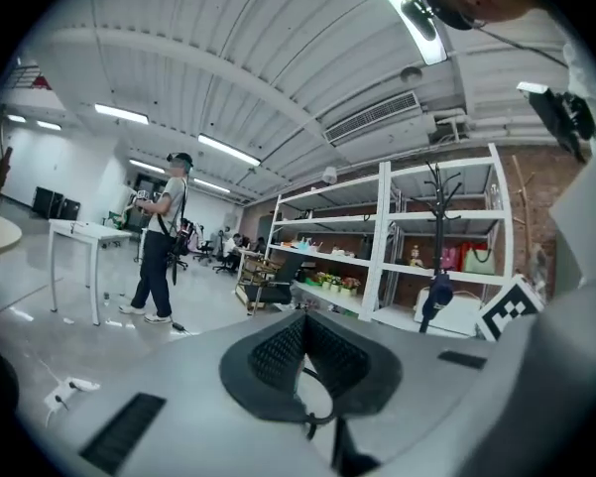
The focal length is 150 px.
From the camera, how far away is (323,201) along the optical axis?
2332 mm

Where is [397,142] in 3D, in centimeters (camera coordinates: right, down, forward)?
(126.3, -123.6, 149.4)

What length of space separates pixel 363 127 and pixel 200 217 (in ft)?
19.307

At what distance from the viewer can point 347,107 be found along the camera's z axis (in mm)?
1515

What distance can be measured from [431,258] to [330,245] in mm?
1465

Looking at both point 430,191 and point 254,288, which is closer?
point 430,191

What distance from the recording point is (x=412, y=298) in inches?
53.26

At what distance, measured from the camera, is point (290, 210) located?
3.490 m

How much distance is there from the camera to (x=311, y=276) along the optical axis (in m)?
2.119

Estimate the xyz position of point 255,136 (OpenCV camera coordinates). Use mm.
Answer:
(-812, -1904, 2429)

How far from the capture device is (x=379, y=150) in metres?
1.741

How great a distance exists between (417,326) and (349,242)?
146.0 centimetres

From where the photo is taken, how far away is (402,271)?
99.7cm

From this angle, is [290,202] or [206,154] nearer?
[290,202]

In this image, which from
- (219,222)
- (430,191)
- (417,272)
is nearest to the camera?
(417,272)

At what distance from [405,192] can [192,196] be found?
6474 millimetres

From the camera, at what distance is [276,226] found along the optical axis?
293.8cm

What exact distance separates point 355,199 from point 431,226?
3.585 ft

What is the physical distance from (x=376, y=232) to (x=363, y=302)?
0.626 metres

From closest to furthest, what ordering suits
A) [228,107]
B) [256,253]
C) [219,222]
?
[228,107] → [256,253] → [219,222]

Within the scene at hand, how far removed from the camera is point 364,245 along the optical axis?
4.370 ft

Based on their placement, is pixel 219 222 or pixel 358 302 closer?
pixel 358 302

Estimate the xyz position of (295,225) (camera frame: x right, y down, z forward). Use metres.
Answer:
(-0.049, -0.210, 2.432)
